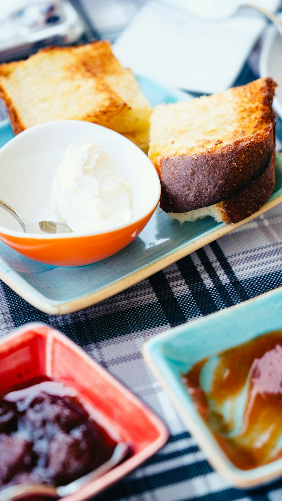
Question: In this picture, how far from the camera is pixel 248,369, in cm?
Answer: Approx. 30.4 centimeters

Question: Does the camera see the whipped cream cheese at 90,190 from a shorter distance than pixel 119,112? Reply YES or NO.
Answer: YES

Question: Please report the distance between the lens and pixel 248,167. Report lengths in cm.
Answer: Approx. 35.4 centimeters

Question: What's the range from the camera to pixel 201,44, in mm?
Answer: Approx. 505 millimeters

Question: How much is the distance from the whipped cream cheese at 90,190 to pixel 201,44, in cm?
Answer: Approx. 21.4 centimeters

